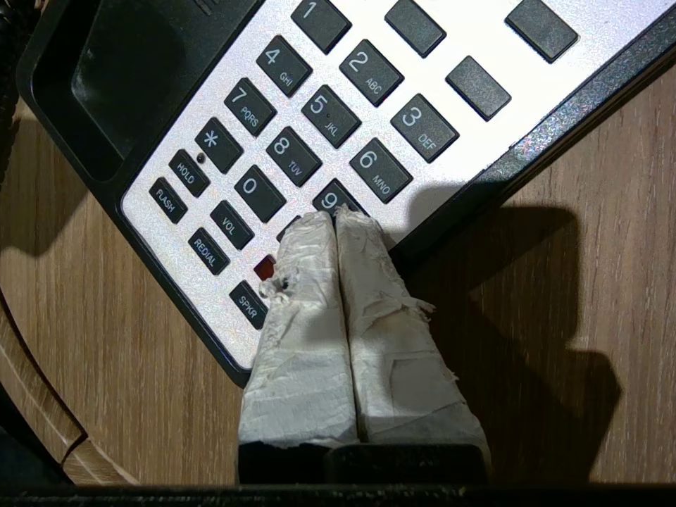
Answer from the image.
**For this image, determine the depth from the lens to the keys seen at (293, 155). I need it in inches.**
4.9 inches

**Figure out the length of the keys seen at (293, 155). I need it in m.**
0.014 meters

